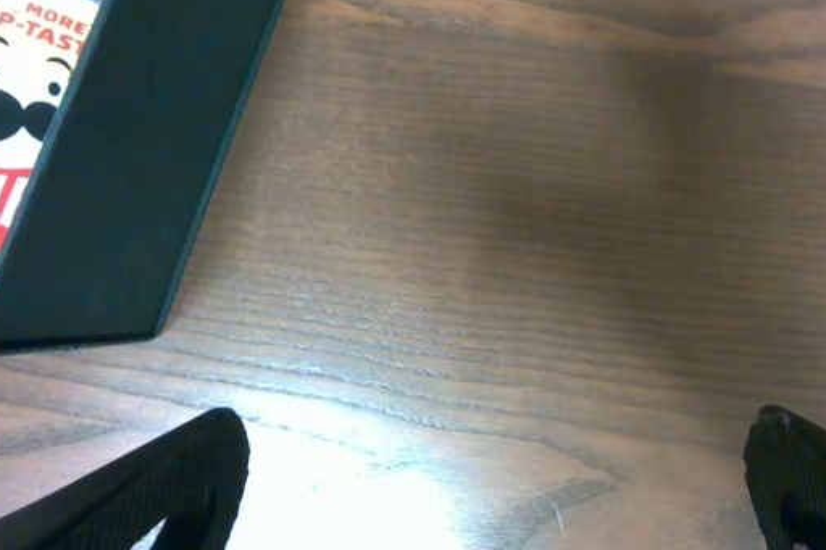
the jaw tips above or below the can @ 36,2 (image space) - below
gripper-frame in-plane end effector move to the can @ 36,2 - left by 5 inches; up by 3 inches
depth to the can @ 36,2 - 6 inches
